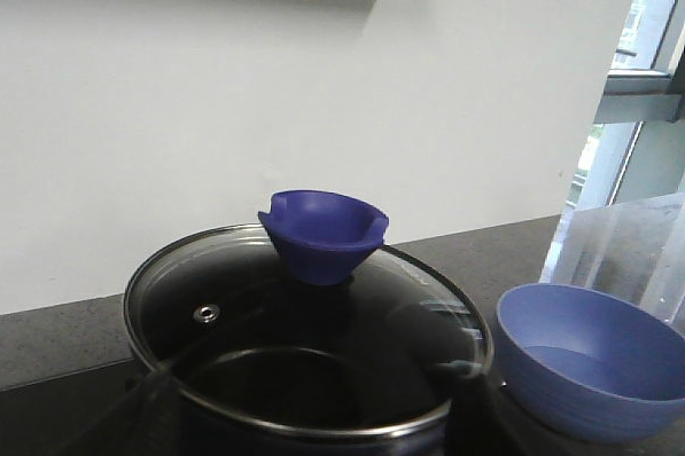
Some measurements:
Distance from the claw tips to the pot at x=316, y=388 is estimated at 0.097 meters.
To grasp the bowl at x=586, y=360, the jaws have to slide right.
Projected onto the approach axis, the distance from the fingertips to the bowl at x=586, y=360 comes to 0.313 meters.
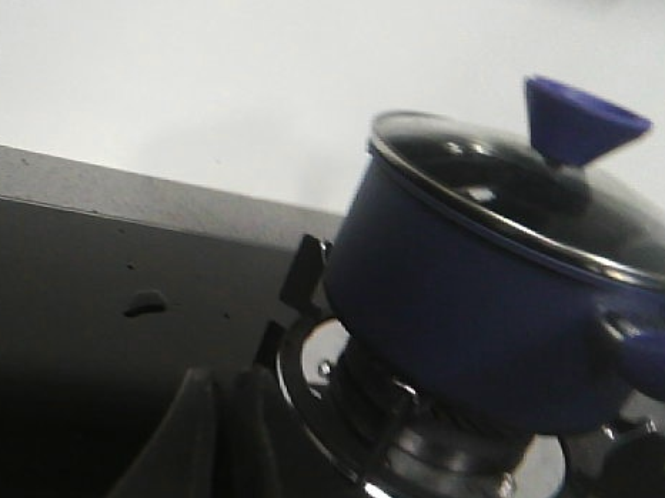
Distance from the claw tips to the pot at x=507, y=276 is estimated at 0.194 meters.
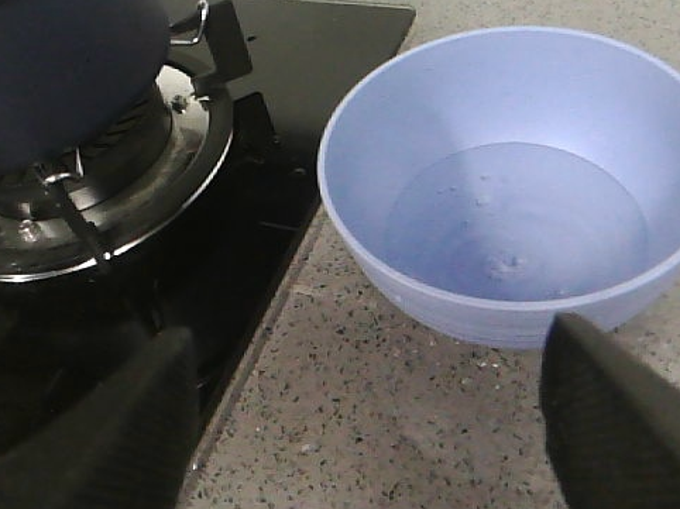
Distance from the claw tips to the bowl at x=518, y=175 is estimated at 0.214 meters.
